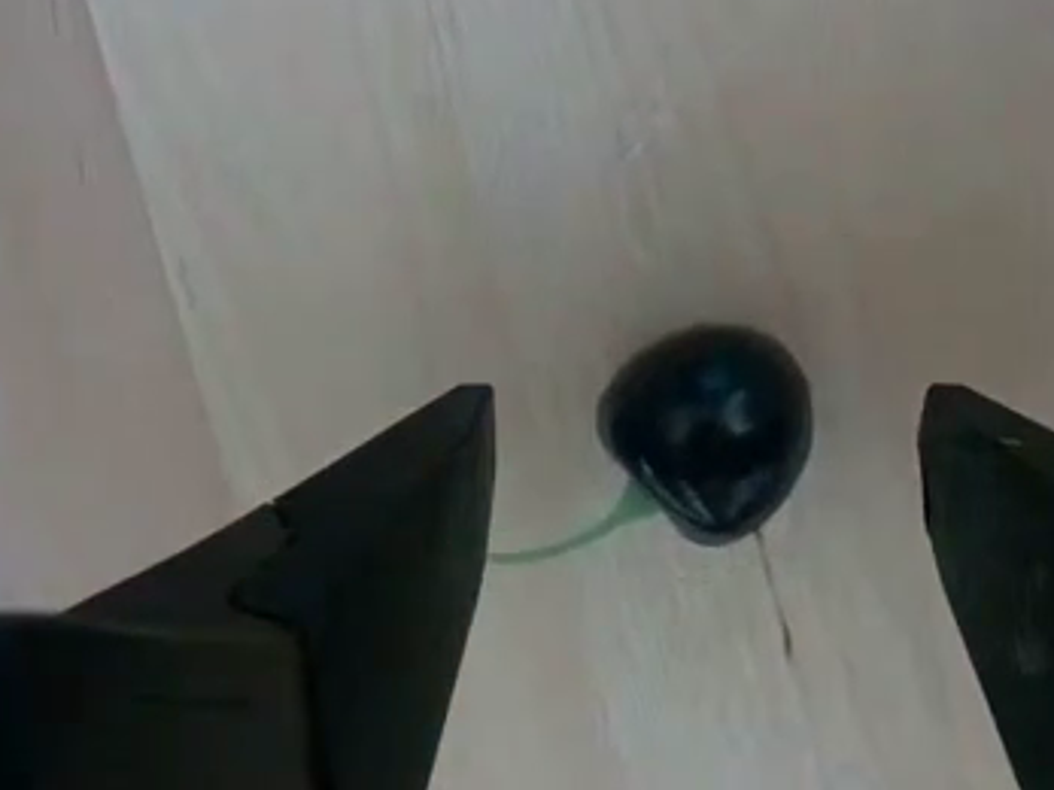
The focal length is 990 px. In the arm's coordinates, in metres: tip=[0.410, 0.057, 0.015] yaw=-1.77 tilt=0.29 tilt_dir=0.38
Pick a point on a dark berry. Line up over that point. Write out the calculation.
Dark berry: at (706, 432)
Going straight down, the gripper lands at: (716, 431)
Offset right in the image: about -0.001 m
Offset up in the image: about 0.000 m
Image right, in the arm's axes = (cos(yaw), sin(yaw)) = (cos(-1.77), sin(-1.77)) = (-0.198, -0.980)
Image up, in the arm's axes = (-sin(yaw), cos(yaw)) = (0.980, -0.198)
Move = offset right * image right + offset up * image up = -0.001 * (-0.198, -0.980) + 0.000 * (0.980, -0.198) = (0.000, 0.001) m
Target = tip + move = (0.410, 0.057) + (0.000, 0.001) = (0.410, 0.058) m
Length of the move = sqrt(0.000^2 + 0.001^2) = 0.001 m
Lined up to begin with (within 0.02 m)? 0.001 < 0.02, so yes
